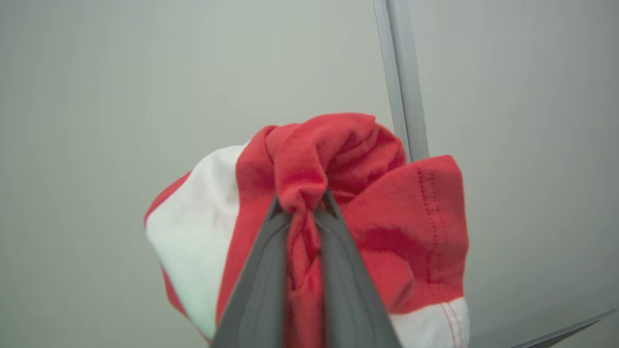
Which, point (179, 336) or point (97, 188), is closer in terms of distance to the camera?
point (97, 188)

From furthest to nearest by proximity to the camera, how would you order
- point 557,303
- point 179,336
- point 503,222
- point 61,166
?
point 557,303
point 503,222
point 179,336
point 61,166

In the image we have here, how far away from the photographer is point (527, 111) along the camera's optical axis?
51.8 centimetres

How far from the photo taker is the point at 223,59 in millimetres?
448

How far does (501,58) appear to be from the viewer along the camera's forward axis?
49.6 centimetres

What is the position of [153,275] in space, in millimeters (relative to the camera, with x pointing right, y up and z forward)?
(-315, -215, 465)

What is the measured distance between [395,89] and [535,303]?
67.2 cm

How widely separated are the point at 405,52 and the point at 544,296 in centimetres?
72.1

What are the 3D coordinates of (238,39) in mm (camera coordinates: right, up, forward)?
(-137, 247, 448)

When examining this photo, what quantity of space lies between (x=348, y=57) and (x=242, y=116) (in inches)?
9.55

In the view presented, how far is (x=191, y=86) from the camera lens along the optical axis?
446 millimetres

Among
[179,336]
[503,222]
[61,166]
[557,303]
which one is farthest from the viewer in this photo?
[557,303]

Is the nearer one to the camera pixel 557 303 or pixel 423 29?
pixel 423 29

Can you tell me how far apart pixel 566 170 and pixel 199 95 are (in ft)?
2.797

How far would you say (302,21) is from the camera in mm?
457

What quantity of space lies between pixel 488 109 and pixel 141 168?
0.723 m

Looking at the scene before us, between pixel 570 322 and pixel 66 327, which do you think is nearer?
pixel 66 327

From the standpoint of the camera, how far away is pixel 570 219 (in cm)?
56.9

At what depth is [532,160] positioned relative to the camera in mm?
535

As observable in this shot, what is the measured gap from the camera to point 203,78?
44.7cm

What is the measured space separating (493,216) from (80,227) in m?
0.875

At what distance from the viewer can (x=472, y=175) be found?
20.52 inches

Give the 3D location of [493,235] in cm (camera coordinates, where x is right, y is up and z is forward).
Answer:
(43.1, -15.9, 54.9)
